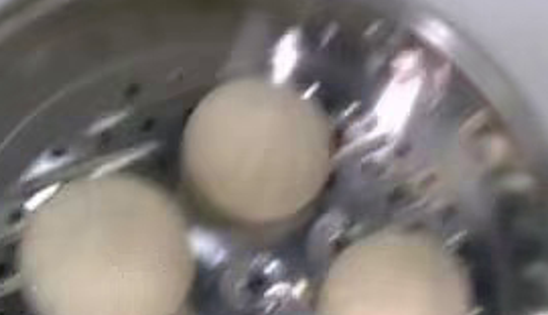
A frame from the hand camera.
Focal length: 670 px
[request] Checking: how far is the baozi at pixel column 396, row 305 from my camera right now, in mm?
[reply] I'd say 295 mm.
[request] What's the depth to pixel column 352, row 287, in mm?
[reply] It's 311 mm away.
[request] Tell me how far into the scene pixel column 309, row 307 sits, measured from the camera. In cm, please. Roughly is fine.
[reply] Depth: 33 cm.
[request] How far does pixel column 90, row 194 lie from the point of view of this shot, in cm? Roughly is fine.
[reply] The camera is 30 cm from pixel column 90, row 194.
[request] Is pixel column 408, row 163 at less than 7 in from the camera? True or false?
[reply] false
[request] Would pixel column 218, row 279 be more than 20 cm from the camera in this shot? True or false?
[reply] true
